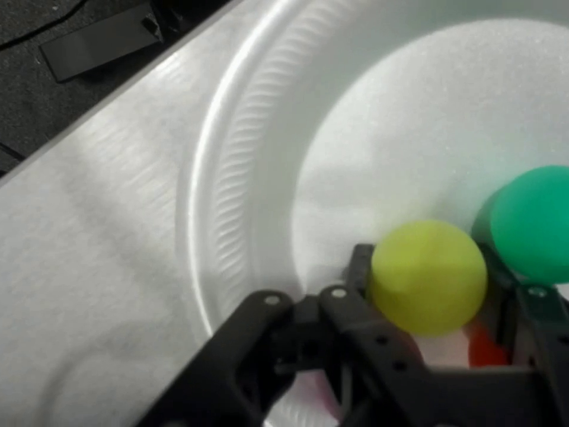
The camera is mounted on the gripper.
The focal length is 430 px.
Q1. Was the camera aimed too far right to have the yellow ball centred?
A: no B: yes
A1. A

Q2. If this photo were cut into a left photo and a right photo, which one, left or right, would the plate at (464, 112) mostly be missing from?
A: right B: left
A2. B

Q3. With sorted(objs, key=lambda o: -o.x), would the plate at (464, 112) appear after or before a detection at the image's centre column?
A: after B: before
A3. B

